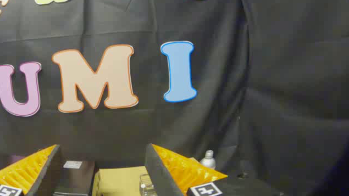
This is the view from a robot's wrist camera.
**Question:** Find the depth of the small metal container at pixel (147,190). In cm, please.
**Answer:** 52.1 centimetres

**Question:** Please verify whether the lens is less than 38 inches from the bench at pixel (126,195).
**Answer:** yes

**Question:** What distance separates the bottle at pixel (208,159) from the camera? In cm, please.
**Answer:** 58.1 centimetres

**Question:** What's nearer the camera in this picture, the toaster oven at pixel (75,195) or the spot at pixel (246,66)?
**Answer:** the toaster oven at pixel (75,195)

